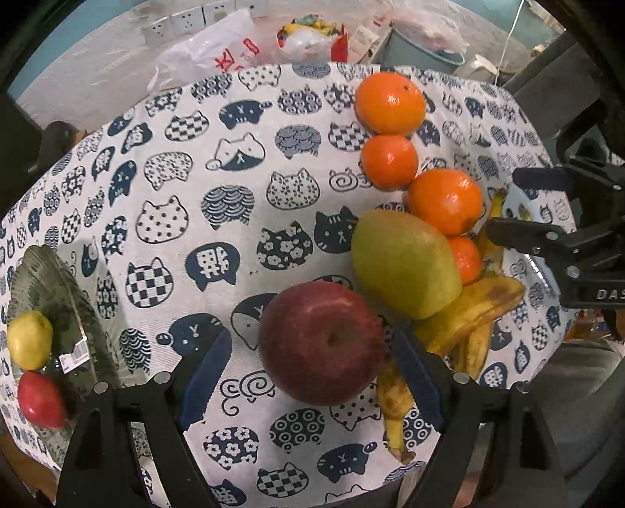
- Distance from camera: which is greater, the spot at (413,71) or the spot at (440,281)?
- the spot at (413,71)
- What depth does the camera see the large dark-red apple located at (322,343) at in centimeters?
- 11.0cm
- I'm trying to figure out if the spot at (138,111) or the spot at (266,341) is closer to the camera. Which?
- the spot at (266,341)
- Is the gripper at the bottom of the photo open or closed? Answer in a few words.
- It is open.
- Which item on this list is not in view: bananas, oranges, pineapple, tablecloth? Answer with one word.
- Pineapple
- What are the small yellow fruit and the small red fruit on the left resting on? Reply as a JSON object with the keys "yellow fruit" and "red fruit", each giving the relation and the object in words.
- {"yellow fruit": "on the glass dish", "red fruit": "on the glass dish"}
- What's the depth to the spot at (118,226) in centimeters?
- 14.0cm
